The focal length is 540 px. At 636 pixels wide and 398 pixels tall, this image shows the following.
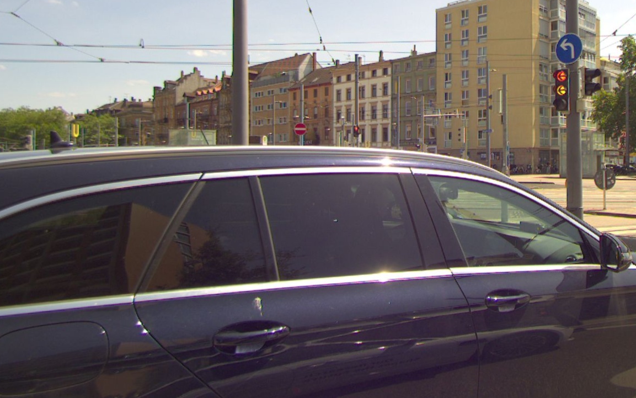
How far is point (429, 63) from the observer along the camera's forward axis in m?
76.7

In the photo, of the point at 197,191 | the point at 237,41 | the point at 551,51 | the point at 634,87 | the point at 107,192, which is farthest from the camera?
the point at 634,87

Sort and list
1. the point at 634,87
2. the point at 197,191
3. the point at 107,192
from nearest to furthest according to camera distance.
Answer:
the point at 107,192
the point at 197,191
the point at 634,87

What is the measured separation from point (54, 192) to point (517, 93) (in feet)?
229

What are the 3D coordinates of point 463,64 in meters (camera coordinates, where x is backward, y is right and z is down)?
(-71.61, 19.91, -17.73)

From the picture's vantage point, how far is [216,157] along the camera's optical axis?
2011 mm

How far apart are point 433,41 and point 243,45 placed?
71075mm

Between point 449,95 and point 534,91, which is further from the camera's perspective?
point 449,95

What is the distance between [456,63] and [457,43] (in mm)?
2705

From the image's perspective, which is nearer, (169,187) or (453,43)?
(169,187)

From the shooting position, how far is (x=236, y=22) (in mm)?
9265

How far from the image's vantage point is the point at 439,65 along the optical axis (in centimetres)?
7482

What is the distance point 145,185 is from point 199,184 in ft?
0.55

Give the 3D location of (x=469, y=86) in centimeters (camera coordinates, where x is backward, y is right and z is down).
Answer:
(-7094, 2055, -1455)

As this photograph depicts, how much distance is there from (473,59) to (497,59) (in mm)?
3843

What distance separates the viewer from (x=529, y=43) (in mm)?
63594

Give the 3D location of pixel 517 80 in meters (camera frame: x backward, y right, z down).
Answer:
(-65.02, 25.19, -14.27)

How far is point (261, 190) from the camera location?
6.81 feet

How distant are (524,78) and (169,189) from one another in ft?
227

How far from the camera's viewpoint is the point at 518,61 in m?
64.8

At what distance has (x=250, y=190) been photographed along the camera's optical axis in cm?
206

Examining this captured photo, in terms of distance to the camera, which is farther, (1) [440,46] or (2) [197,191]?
(1) [440,46]

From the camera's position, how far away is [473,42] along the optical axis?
70.0m
